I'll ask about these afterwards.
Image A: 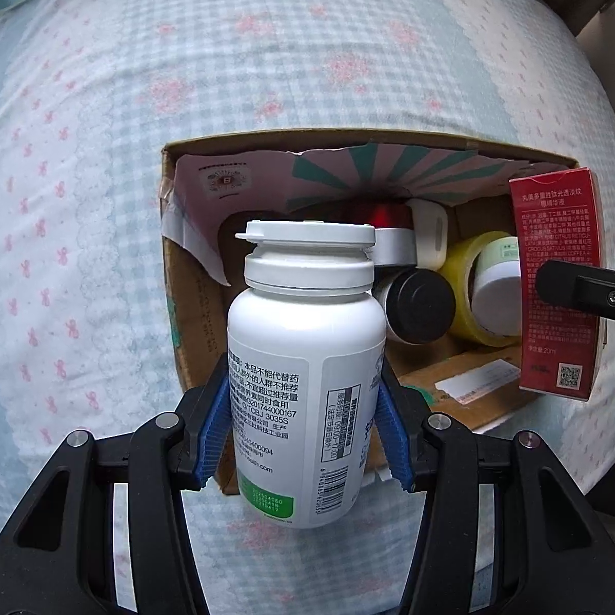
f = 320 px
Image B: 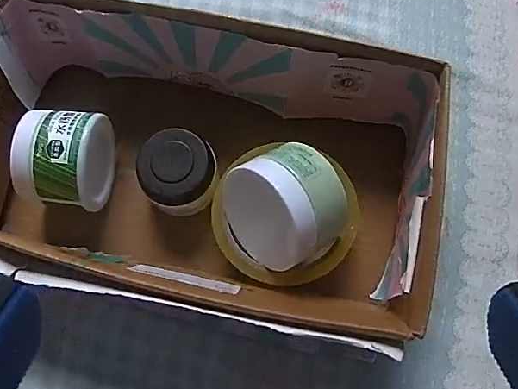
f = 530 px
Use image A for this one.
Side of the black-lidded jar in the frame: right.
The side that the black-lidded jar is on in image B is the left.
